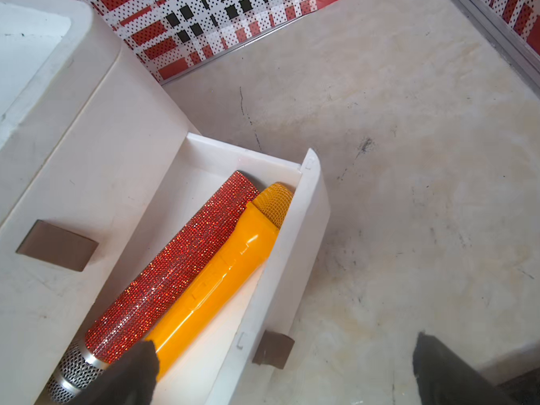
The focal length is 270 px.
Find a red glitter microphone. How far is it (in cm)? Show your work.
Position in the image: (142, 303)
Endpoints: (137, 277), (169, 307)
Apparent size = √((169 - 137)² + (307 - 277)²) = 44 px
Physical size ≈ 3.8 cm
Depth = focal length · physical size / apparent size = 270 · 3.8 / 44 = 23.3 cm
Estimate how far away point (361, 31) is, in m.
0.46
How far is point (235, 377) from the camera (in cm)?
16.0
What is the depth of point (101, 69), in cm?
17.4
